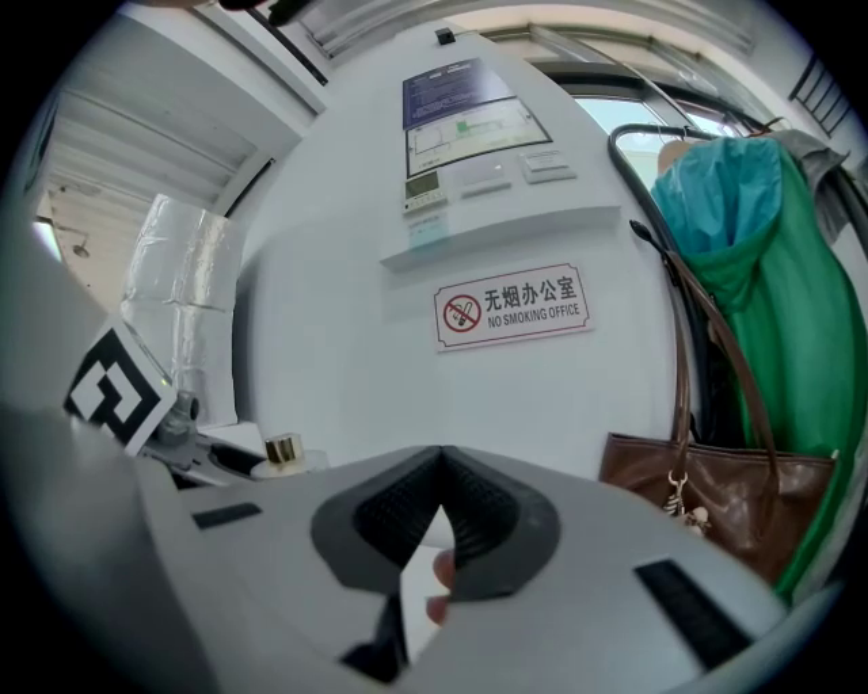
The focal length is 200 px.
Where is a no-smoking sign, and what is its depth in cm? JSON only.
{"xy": [513, 311], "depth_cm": 31.2}
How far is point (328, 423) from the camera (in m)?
0.41
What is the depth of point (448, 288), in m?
0.35
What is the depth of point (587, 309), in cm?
27.1
